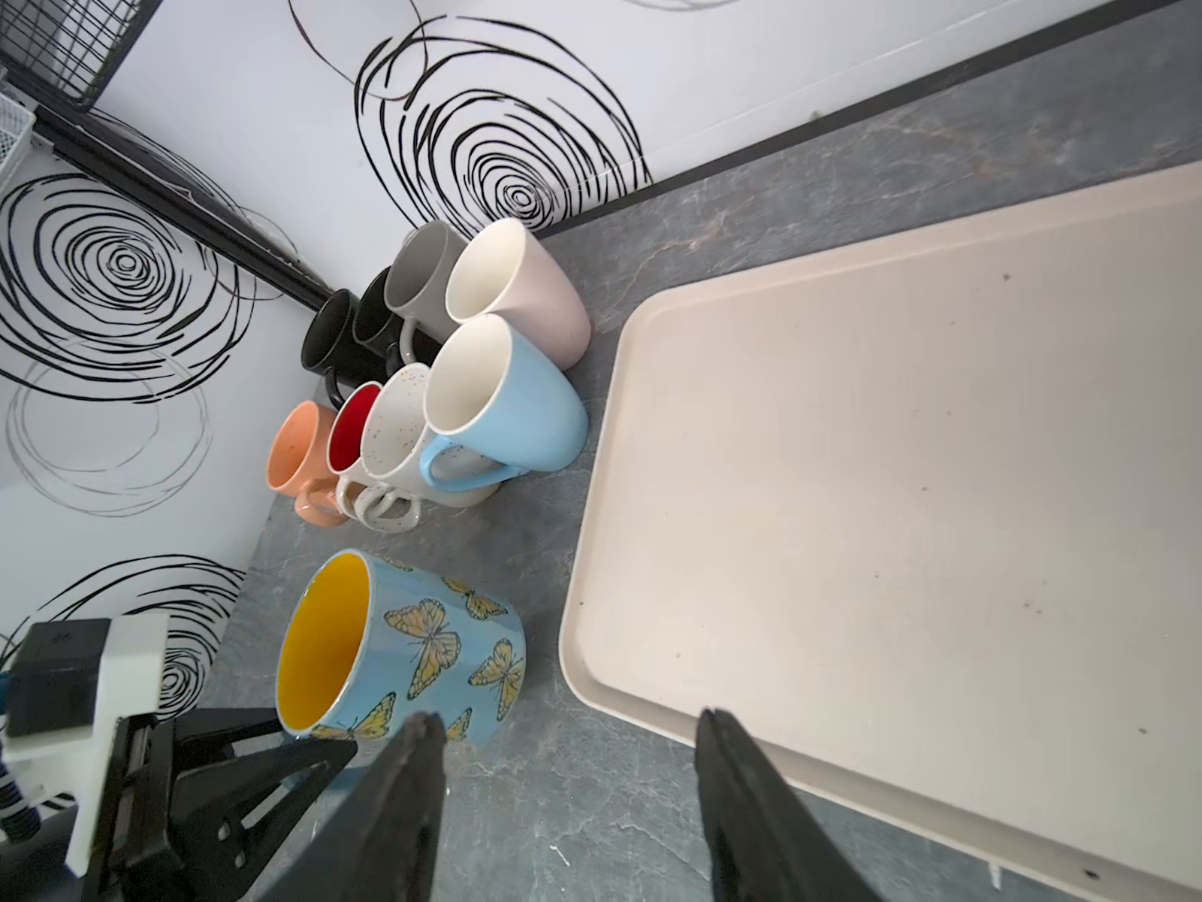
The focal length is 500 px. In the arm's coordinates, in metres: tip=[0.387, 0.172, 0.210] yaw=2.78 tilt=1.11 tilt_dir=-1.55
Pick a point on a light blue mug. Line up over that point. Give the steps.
Light blue mug: pixel (502, 405)
Going straight down, the gripper lands at: (817, 744)
Error right in the image ≈ -0.120 m
Error up in the image ≈ 0.172 m
Image right, in the arm's axes = (cos(yaw), sin(yaw)) = (cos(2.78), sin(2.78)) = (-0.935, 0.354)
Image up, in the arm's axes = (-sin(yaw), cos(yaw)) = (-0.354, -0.935)
Move = error right * image right + error up * image up = -0.120 * (-0.935, 0.354) + 0.172 * (-0.354, -0.935) = (0.051, -0.203) m
New position = tip + move = (0.387, 0.172) + (0.051, -0.203) = (0.438, -0.031) m
Length of the move = sqrt(0.051^2 + (-0.203)^2) = 0.209 m
Lined up already (within 0.02 m)? 0.209 >= 0.02, so no
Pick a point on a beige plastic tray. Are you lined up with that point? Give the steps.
Beige plastic tray: pixel (943, 537)
Going straight down, the gripper lands at: (817, 744)
Error right in the image ≈ 0.073 m
Error up in the image ≈ 0.077 m
Image right, in the arm's axes = (cos(yaw), sin(yaw)) = (cos(2.78), sin(2.78)) = (-0.935, 0.354)
Image up, in the arm's axes = (-sin(yaw), cos(yaw)) = (-0.354, -0.935)
Move = error right * image right + error up * image up = 0.073 * (-0.935, 0.354) + 0.077 * (-0.354, -0.935) = (-0.096, -0.046) m
New position = tip + move = (0.387, 0.172) + (-0.096, -0.046) = (0.291, 0.126) m
Length of the move = sqrt((-0.096)^2 + (-0.046)^2) = 0.106 m
Lined up (within 0.02 m)? 0.106 >= 0.02, so no
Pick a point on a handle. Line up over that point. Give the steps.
Handle: pixel (377, 499)
Going straight down, the gripper lands at: (817, 744)
Error right in the image ≈ -0.264 m
Error up in the image ≈ 0.158 m
Image right, in the arm's axes = (cos(yaw), sin(yaw)) = (cos(2.78), sin(2.78)) = (-0.935, 0.354)
Image up, in the arm's axes = (-sin(yaw), cos(yaw)) = (-0.354, -0.935)
Move = error right * image right + error up * image up = -0.264 * (-0.935, 0.354) + 0.158 * (-0.354, -0.935) = (0.191, -0.241) m
New position = tip + move = (0.387, 0.172) + (0.191, -0.241) = (0.578, -0.069) m
Length of the move = sqrt(0.191^2 + (-0.241)^2) = 0.308 m
Lined up already (within 0.02 m)? 0.308 >= 0.02, so no
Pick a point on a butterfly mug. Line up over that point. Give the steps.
Butterfly mug: pixel (397, 643)
Going straight down, the gripper lands at: (817, 744)
Error right in the image ≈ -0.155 m
Error up in the image ≈ 0.042 m
Image right, in the arm's axes = (cos(yaw), sin(yaw)) = (cos(2.78), sin(2.78)) = (-0.935, 0.354)
Image up, in the arm's axes = (-sin(yaw), cos(yaw)) = (-0.354, -0.935)
Move = error right * image right + error up * image up = -0.155 * (-0.935, 0.354) + 0.042 * (-0.354, -0.935) = (0.130, -0.094) m
New position = tip + move = (0.387, 0.172) + (0.130, -0.094) = (0.517, 0.078) m
Length of the move = sqrt(0.130^2 + (-0.094)^2) = 0.160 m
Lined up already (within 0.02 m)? 0.160 >= 0.02, so no
